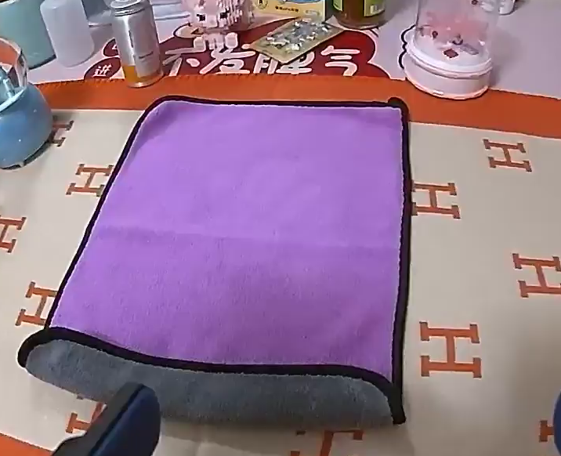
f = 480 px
Depth check: which is nearer the camera, the point at (34,425) or the point at (184,251)?
the point at (34,425)

I'd like the distance from the camera to the point at (95,79).
23.7 inches

does the point at (318,266) sit closer to the lens than the point at (146,381) does
no

